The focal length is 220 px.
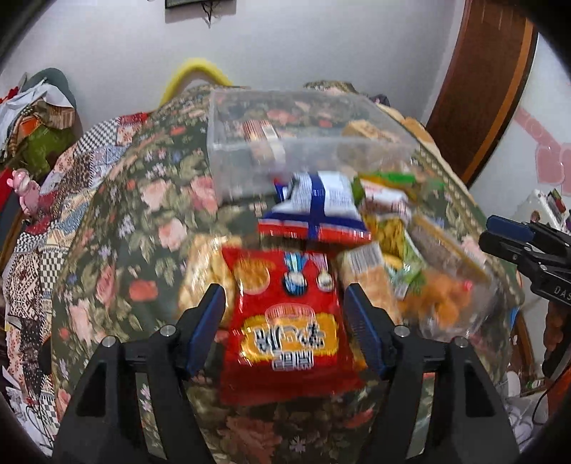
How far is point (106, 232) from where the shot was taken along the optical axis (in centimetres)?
23.7

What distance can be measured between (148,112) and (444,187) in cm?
94.8

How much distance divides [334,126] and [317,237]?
275mm

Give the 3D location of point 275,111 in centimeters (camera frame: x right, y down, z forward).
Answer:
(-1.7, -18.8, 31.2)

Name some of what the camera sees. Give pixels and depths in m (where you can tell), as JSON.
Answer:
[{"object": "striped snack bar", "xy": [262, 137]}, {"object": "wooden door", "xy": [482, 89]}, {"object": "blue-and-white bag", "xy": [314, 207], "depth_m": 0.171}, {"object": "tan bar", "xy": [368, 130], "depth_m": 0.264}, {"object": "patchwork quilt", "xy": [32, 250]}, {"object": "red snack bag", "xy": [286, 343], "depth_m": 0.119}]

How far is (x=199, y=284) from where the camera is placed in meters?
0.15

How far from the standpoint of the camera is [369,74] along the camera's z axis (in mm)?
1307

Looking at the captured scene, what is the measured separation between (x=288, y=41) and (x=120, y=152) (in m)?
1.17

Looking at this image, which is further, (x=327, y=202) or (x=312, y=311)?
(x=327, y=202)

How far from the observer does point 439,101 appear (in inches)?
57.29

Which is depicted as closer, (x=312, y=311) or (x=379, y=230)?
(x=312, y=311)

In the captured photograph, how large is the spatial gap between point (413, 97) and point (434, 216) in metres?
2.06

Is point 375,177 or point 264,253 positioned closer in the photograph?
point 264,253

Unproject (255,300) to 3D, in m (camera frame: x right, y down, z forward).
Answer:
(-0.020, 0.045, 0.135)

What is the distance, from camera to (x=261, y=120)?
0.32 meters

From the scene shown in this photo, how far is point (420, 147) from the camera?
36.0 cm

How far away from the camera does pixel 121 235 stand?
19.0 centimetres

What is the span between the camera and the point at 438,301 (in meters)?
0.13
